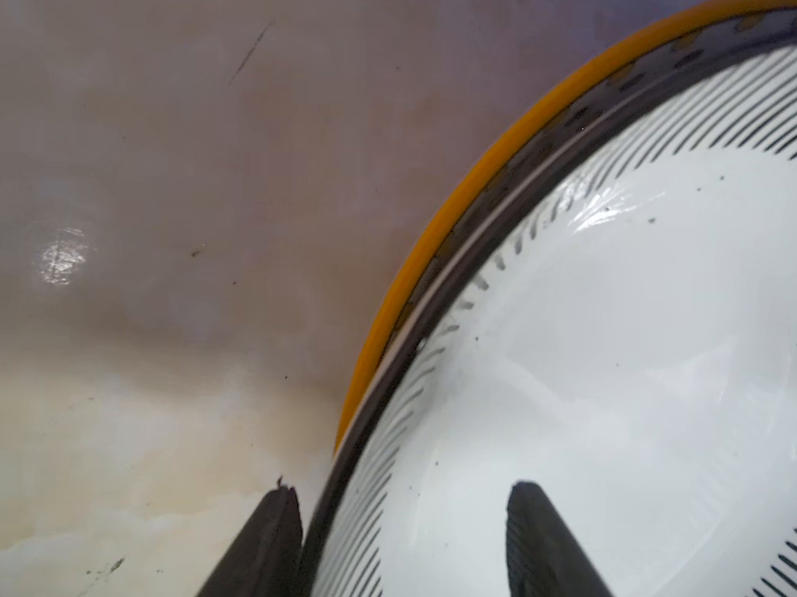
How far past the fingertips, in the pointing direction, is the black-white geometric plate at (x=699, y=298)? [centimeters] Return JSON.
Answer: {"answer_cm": 5.3}
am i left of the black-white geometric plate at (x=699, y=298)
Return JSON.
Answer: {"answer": true}
